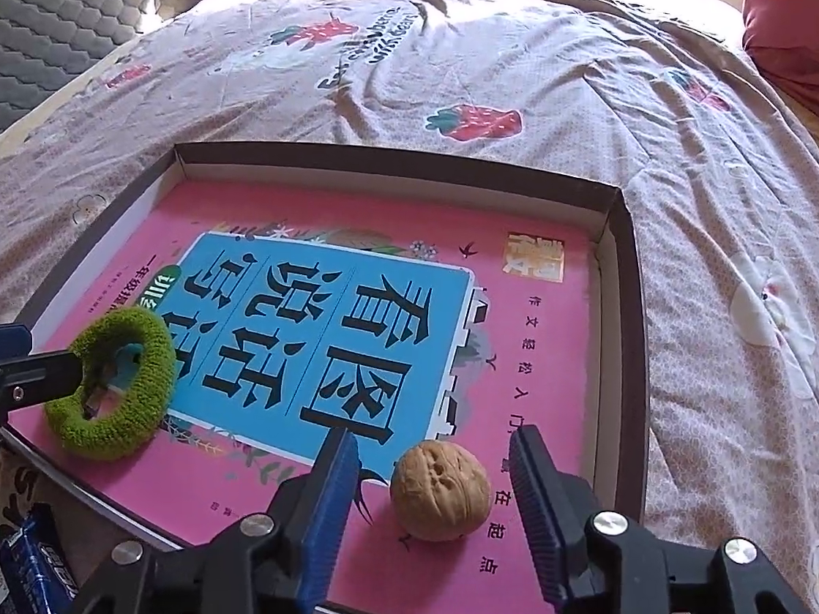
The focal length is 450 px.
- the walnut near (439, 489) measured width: 3 centimeters
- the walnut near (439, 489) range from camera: 13 centimeters
